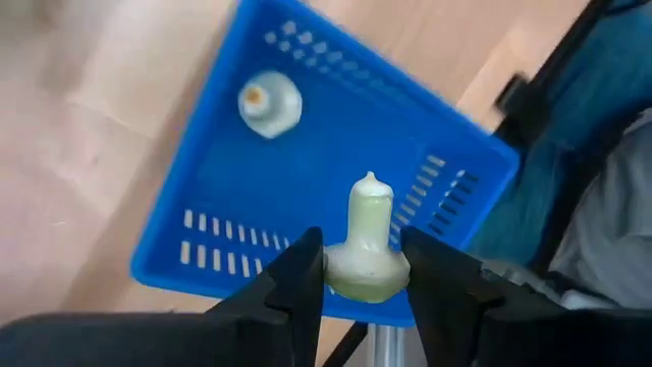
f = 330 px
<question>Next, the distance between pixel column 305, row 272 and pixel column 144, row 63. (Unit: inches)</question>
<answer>Straight line: 5 in.</answer>
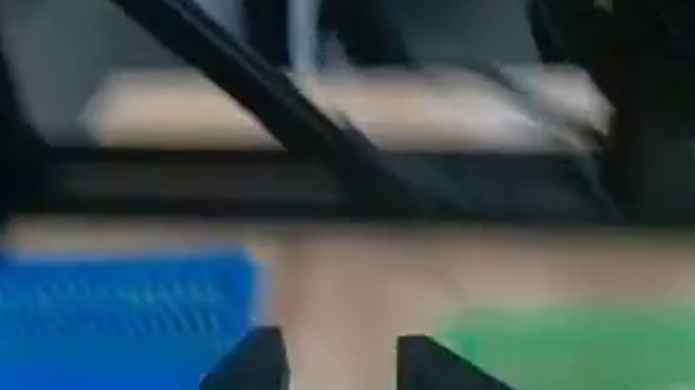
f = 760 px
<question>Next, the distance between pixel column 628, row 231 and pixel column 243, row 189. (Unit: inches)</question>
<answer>Straight line: 8 in.</answer>
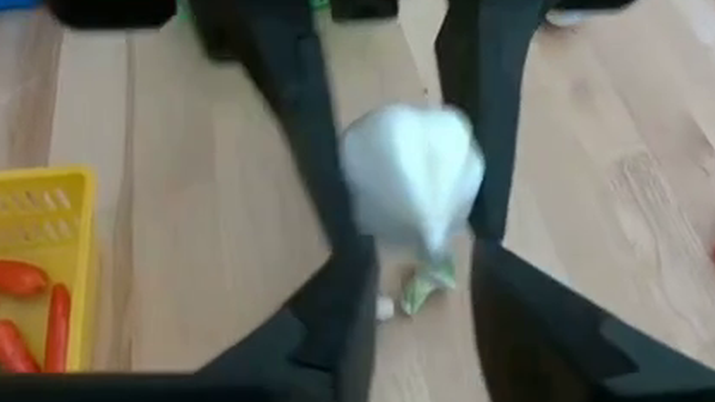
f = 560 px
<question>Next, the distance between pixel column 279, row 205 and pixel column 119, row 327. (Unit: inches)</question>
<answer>Straight line: 4 in.</answer>
